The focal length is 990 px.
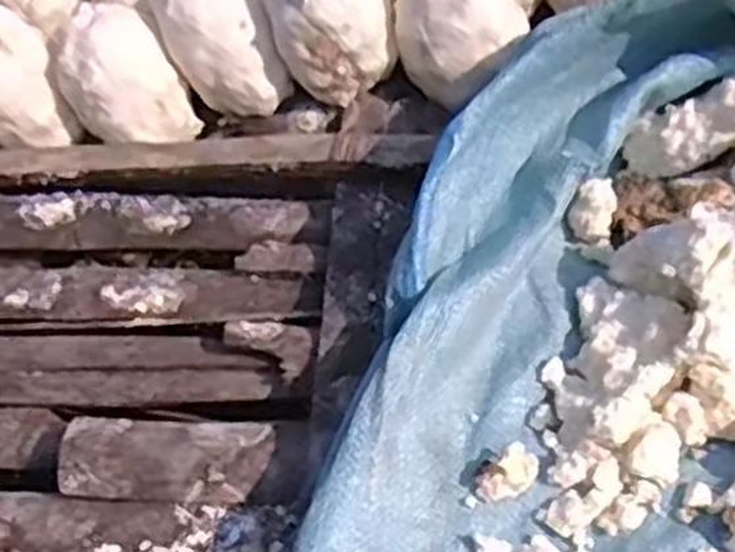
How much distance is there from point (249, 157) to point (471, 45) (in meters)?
0.160

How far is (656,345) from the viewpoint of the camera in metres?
0.526

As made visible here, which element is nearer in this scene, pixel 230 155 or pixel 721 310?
pixel 721 310

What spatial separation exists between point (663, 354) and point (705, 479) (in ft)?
0.232

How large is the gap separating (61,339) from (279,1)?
257 mm

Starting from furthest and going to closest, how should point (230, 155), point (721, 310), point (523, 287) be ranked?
point (230, 155)
point (523, 287)
point (721, 310)

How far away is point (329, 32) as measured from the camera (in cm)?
65.2

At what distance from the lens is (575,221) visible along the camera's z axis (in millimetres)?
595

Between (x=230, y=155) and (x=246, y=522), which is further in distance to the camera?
(x=230, y=155)

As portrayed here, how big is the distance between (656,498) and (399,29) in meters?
0.352

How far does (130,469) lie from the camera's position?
1.788 feet

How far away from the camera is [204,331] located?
0.623m

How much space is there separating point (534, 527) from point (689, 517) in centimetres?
8.1

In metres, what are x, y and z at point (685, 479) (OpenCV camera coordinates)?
(0.170, 0.108, 0.508)

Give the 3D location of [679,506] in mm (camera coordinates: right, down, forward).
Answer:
(163, 120, 497)

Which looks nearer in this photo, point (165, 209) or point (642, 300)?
point (642, 300)

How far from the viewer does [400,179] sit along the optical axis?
642 mm

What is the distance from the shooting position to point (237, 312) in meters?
0.634

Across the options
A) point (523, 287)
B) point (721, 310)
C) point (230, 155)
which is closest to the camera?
point (721, 310)

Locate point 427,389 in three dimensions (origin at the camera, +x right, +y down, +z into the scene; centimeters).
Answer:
(3.3, 6.1, 52.5)

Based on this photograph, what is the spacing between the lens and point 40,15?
2.405ft

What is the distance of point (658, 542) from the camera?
19.20 inches

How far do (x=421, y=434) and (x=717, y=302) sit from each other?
0.170m
